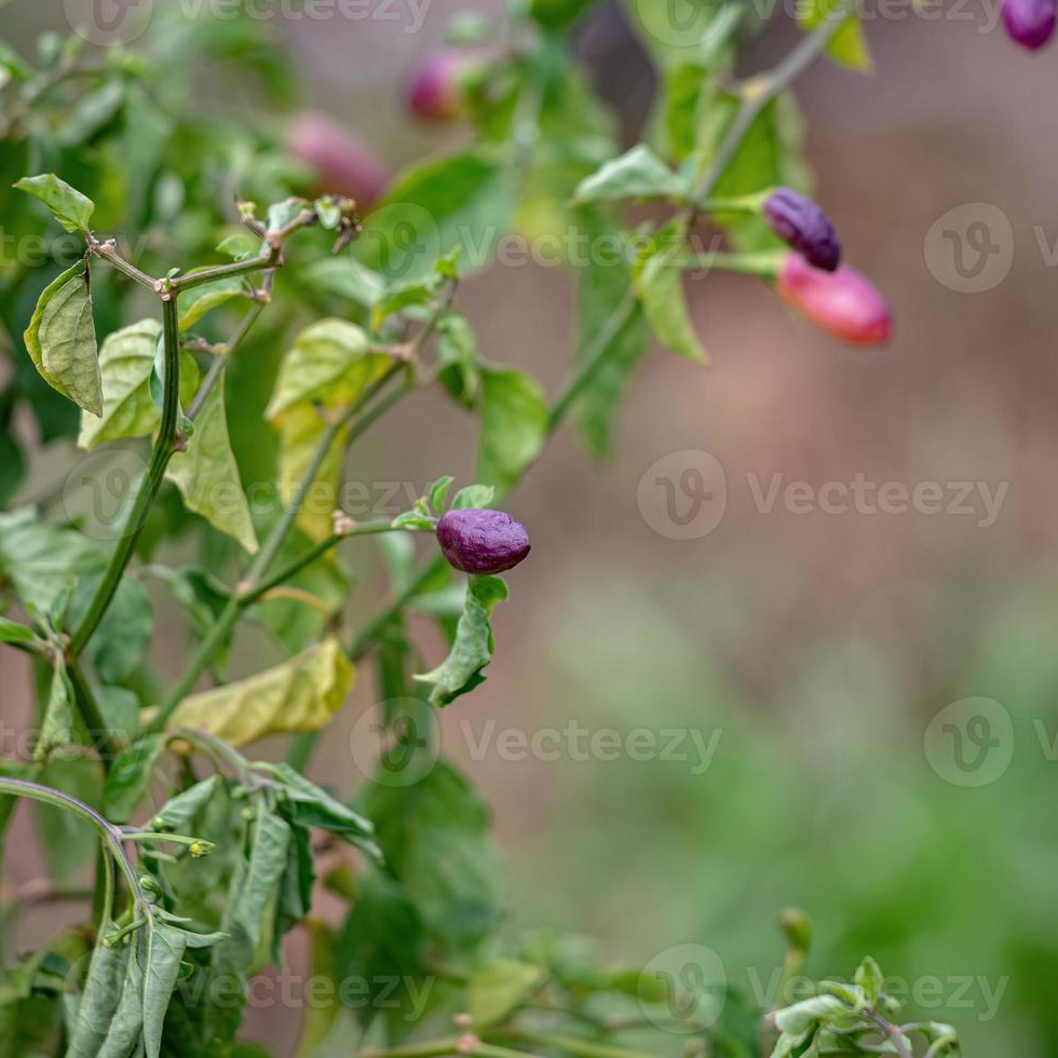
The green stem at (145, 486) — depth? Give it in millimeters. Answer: 364 millimeters
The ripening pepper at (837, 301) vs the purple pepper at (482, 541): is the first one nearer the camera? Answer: Nope
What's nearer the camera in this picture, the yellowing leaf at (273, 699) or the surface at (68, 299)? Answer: The surface at (68, 299)
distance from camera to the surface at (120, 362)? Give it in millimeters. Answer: 378 millimeters
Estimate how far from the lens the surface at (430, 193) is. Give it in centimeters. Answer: 50.8 centimeters
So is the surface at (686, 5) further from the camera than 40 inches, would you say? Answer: Nope
